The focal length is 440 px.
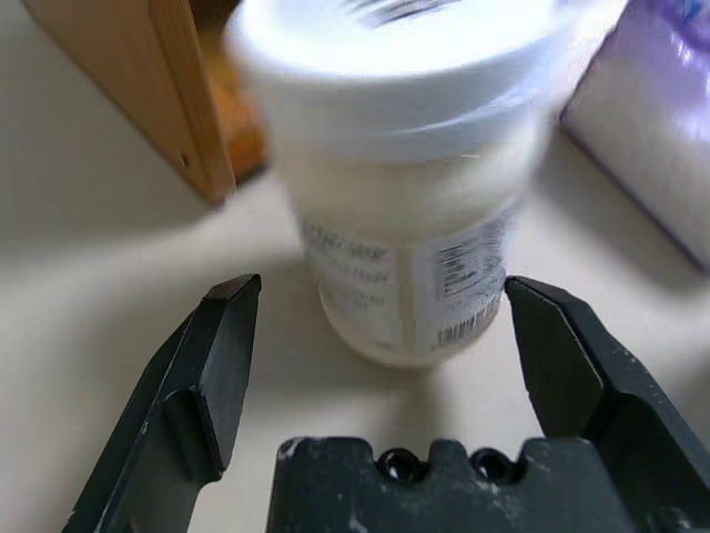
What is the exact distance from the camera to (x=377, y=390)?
0.13m

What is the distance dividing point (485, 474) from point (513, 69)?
0.06 m

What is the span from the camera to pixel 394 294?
0.10 meters

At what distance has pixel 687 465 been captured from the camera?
0.06m

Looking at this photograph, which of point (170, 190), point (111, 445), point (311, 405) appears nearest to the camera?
point (111, 445)

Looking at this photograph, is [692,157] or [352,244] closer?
[352,244]

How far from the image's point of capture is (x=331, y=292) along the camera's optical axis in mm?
111

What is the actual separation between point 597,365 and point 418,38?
61 mm

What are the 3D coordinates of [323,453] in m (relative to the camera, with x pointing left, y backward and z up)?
(0.005, -0.061, -0.026)

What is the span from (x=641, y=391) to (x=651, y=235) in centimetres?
11.8

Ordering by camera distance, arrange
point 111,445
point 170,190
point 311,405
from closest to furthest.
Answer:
point 111,445 → point 311,405 → point 170,190

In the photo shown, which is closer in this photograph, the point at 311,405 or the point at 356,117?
the point at 356,117

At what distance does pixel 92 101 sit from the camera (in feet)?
0.64

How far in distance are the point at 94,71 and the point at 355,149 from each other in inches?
6.55

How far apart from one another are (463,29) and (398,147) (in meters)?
0.02

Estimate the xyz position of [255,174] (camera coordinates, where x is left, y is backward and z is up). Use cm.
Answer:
(4.0, -17.2, 3.7)

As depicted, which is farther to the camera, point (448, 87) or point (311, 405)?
point (311, 405)

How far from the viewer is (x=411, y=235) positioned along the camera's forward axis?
0.08 metres

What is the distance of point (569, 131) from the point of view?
7.20 inches

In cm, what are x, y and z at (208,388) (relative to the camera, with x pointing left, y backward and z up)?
(2.4, -7.2, -2.0)

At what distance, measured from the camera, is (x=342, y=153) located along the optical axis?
0.07 meters

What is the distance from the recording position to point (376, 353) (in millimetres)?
121

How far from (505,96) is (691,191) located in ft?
0.39
